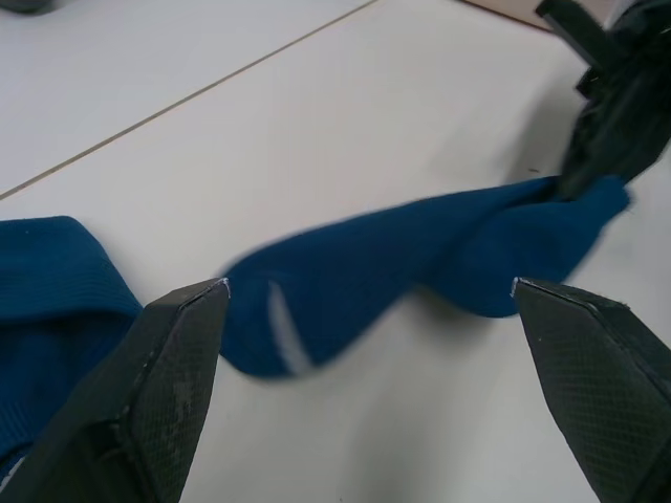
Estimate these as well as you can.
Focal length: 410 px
Operator: Which lies at the greater depth: pixel (65, 186) or pixel (96, 270)?
Robot: pixel (65, 186)
Operator: Which sits in front relative to the camera, pixel (581, 326) or pixel (345, 479)?
Robot: pixel (581, 326)
Operator: Estimate the distance between the camera and pixel (55, 194). Use cm.
Robot: 23.3 centimetres
Operator: How far is pixel (96, 270) away from pixel (571, 361)? Use cm.
Robot: 17.5 centimetres
Operator: distance pixel (38, 355) and pixel (581, 326)
Use cm.
Robot: 17.9 centimetres
Operator: Need to know if pixel (38, 355) is further from the camera than pixel (571, 361). (yes/no)
Robot: yes
